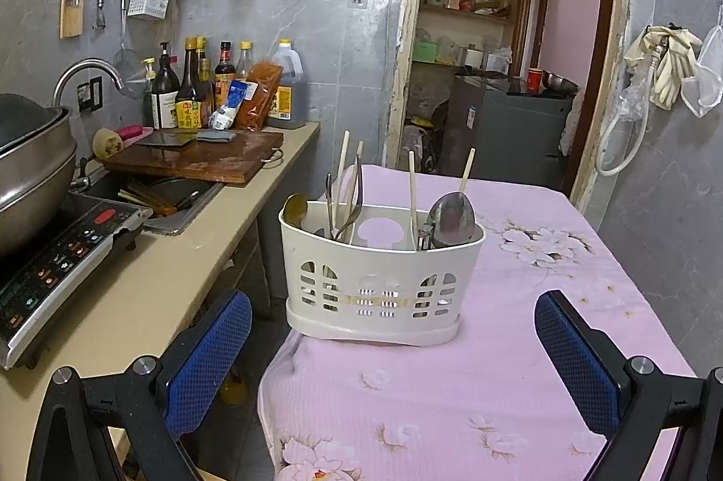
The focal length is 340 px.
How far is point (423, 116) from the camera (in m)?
2.132
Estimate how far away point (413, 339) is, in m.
0.327
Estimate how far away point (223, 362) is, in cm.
8.3
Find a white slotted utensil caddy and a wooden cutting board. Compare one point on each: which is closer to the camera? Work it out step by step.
White slotted utensil caddy: at (400, 295), depth ≈ 29.8 cm
Wooden cutting board: at (233, 162), depth ≈ 60.8 cm
Compare the depths: 29.8 < 60.8
Closer: white slotted utensil caddy
